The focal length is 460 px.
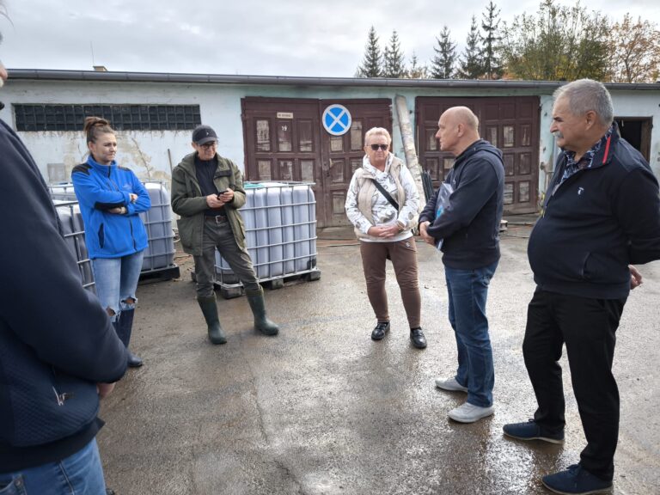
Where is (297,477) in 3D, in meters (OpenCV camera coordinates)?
(-0.17, 1.22, 2.43)

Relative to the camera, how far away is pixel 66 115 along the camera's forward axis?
343 inches

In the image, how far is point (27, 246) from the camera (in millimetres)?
1005

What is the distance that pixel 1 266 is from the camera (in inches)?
38.9

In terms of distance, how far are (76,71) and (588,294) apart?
911 centimetres

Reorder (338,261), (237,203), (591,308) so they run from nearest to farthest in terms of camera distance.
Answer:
(591,308), (237,203), (338,261)

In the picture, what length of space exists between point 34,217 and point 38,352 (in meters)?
0.31

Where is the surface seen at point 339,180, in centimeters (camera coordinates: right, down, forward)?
(23, -158, 1074)

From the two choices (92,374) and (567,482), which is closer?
(92,374)

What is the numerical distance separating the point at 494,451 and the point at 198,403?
1960 mm

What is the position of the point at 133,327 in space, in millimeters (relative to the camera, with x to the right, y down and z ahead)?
(-2045, 837, 4789)

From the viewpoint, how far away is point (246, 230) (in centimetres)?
559

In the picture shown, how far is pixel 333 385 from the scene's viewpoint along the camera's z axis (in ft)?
11.3

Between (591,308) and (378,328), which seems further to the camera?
(378,328)

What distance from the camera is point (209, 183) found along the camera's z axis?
13.5 ft

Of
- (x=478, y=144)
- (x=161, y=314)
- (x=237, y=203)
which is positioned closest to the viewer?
(x=478, y=144)

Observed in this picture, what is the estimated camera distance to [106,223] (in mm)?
3484

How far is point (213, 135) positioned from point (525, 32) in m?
23.2

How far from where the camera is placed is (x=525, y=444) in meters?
2.65

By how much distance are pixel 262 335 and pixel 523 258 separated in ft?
15.9

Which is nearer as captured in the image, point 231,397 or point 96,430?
point 96,430

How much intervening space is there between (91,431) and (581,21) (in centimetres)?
2592

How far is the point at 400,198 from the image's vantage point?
159 inches
